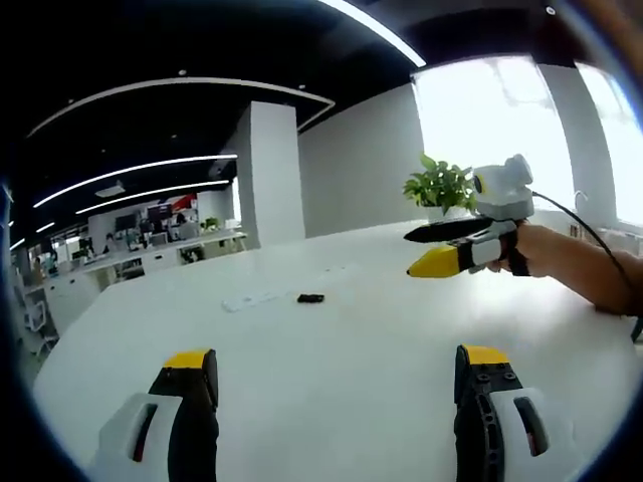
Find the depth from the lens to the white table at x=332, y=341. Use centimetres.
The white table at x=332, y=341 sits 22.4 centimetres from the camera.
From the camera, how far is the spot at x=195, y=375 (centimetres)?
The spot at x=195, y=375 sits 7.0 centimetres from the camera.
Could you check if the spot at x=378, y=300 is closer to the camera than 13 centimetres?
no
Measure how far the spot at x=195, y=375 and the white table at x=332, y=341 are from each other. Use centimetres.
The spot at x=195, y=375 and the white table at x=332, y=341 are 17.2 centimetres apart.
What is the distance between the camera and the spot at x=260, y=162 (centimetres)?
Along the camera's viewing axis, the spot at x=260, y=162 is 237.5 centimetres out.
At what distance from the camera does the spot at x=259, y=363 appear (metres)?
In this image, the depth of the spot at x=259, y=363 is roughly 0.190 metres.
